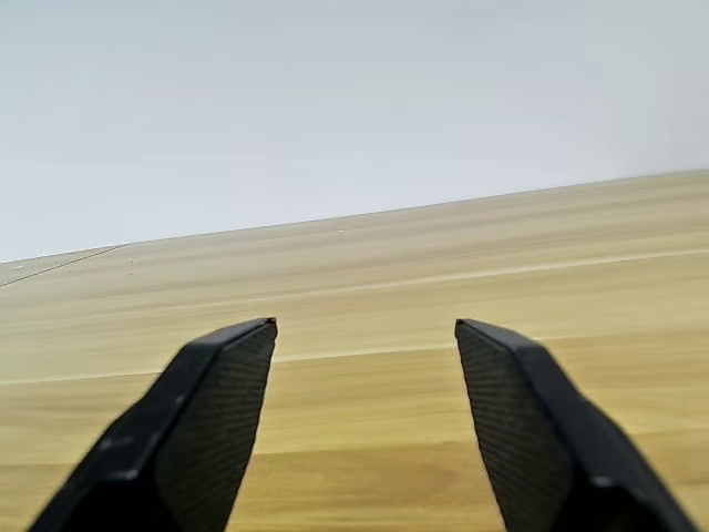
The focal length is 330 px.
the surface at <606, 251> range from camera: 33.1 cm
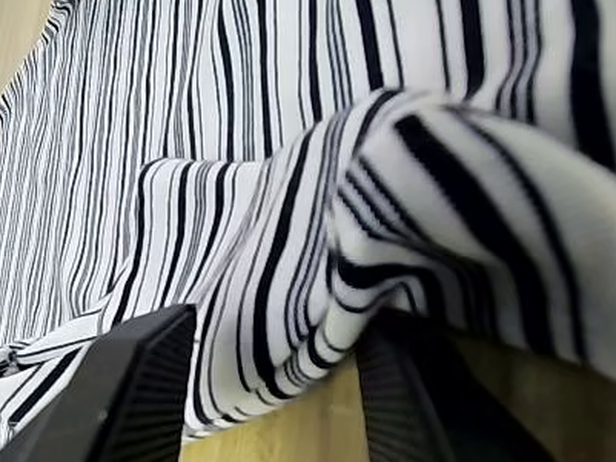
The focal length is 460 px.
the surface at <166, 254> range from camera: 14.3 cm
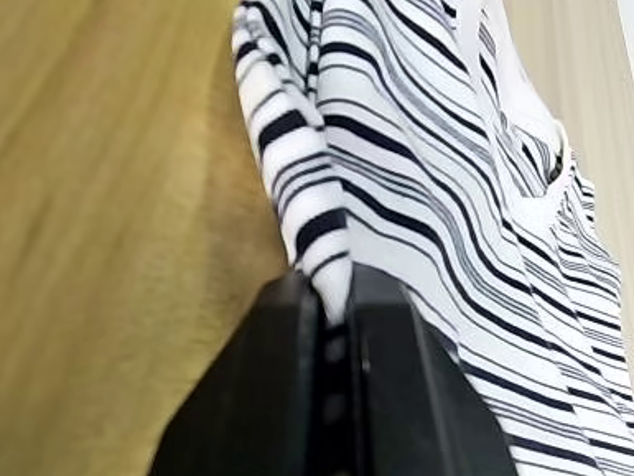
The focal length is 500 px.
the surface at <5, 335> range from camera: 8.5 cm
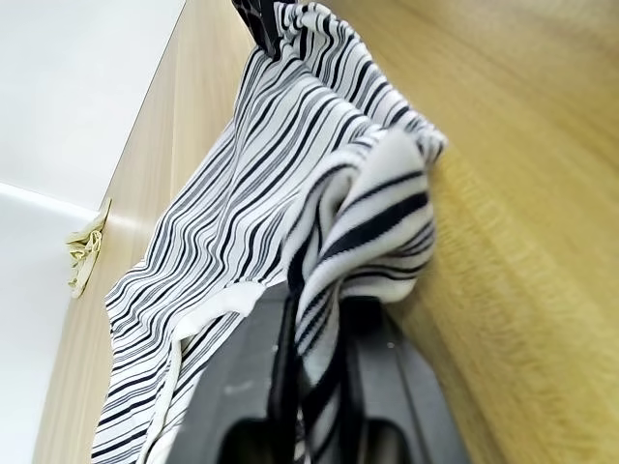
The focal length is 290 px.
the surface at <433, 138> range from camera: 9.7 cm
